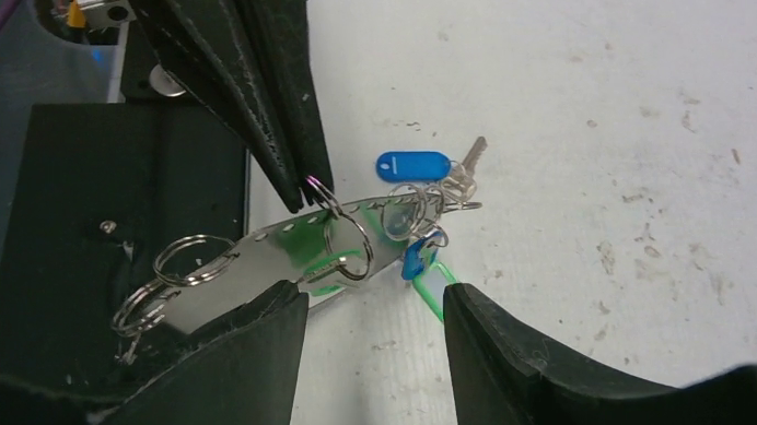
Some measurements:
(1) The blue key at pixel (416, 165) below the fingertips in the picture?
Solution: No.
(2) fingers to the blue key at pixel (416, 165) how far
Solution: Estimated at 17.5 centimetres.
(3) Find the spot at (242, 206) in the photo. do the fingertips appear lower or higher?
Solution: The fingertips are lower in the photo.
